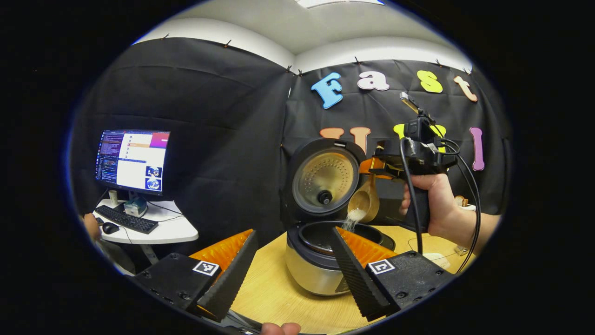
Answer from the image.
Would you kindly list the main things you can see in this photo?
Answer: I can see a rice cooker, a wooden table, a monitor, a keyboard, colourful letters, black curtains, gripper jaws and a person's hand.
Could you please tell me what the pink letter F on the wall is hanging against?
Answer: The F is blue; it's against black fabric.
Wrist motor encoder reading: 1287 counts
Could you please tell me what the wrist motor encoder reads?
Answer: 1287 counts
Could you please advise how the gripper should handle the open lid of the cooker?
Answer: Gently, without forcing the hinge.
Say the depth of the rice cooker at (312,274). (Unit: millimeters)
Answer: about 217 mm
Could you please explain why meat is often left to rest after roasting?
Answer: Resting lets the juices settle back through the meat, so less is lost when it is cut.
